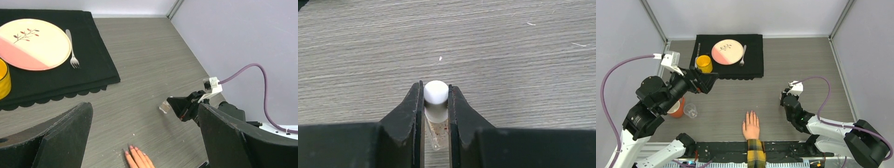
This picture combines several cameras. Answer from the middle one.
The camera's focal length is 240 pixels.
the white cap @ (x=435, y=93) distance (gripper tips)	14mm
